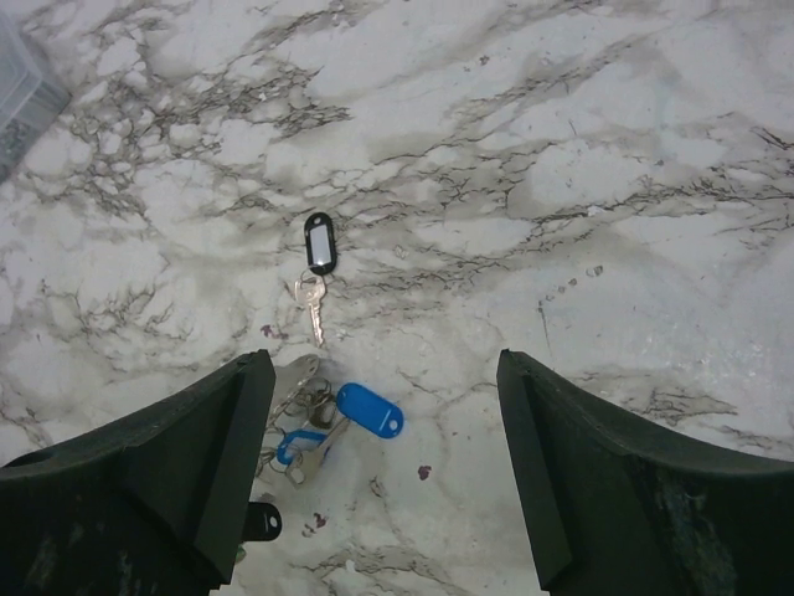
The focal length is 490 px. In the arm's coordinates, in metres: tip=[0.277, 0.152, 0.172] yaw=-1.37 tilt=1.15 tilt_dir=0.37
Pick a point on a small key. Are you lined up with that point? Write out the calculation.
Small key: pixel (307, 462)
Spot straight below the gripper: (487, 394)
Gap right in the picture ≈ -0.118 m
Gap up in the picture ≈ -0.040 m
Picture right, in the arm's axes = (cos(yaw), sin(yaw)) = (cos(-1.37), sin(-1.37)) = (0.199, -0.980)
Picture up, in the arm's axes = (-sin(yaw), cos(yaw)) = (0.980, 0.199)
Move = gap right × picture right + gap up × picture up = -0.118 × (0.199, -0.980) + (-0.040) × (0.980, 0.199) = (-0.063, 0.108) m
Goal = tip + move = (0.277, 0.152) + (-0.063, 0.108) = (0.214, 0.260) m
Length of the move = √((-0.063)² + 0.108²) = 0.125 m
Lined up (within 0.02 m)? 0.125 ≥ 0.02, so no
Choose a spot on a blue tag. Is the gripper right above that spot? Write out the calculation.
Blue tag: pixel (360, 404)
Spot straight below the gripper: (487, 394)
Gap right in the picture ≈ -0.080 m
Gap up in the picture ≈ -0.004 m
Picture right, in the arm's axes = (cos(yaw), sin(yaw)) = (cos(-1.37), sin(-1.37)) = (0.199, -0.980)
Picture up, in the arm's axes = (-sin(yaw), cos(yaw)) = (0.980, 0.199)
Move = gap right × picture right + gap up × picture up = -0.080 × (0.199, -0.980) + (-0.004) × (0.980, 0.199) = (-0.020, 0.078) m
Goal = tip + move = (0.277, 0.152) + (-0.020, 0.078) = (0.257, 0.230) m
Length of the move = √((-0.020)² + 0.078²) = 0.081 m
Lined up (within 0.02 m)? 0.081 ≥ 0.02, so no
